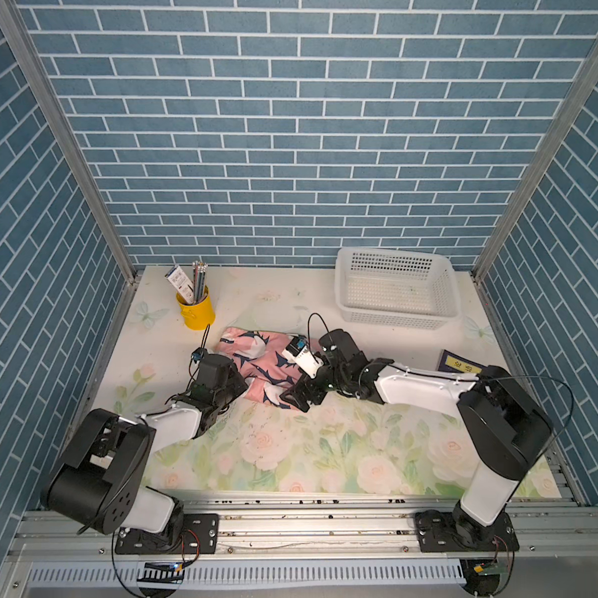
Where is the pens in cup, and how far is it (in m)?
(199, 269), 0.997 m
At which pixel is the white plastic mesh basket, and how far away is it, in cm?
(388, 288), 119.0 cm
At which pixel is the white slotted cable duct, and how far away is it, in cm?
(95, 574), 71.0 cm
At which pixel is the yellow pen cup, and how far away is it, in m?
(200, 315), 1.031 m
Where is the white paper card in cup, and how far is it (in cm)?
(175, 275), 98.4 cm
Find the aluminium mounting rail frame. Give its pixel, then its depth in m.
(282, 528), 0.766 m
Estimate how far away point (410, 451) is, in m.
0.86
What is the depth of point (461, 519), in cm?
67.1
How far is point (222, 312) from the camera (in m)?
1.13
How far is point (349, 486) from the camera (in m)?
0.81
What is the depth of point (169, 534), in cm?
66.2
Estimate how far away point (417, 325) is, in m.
1.06
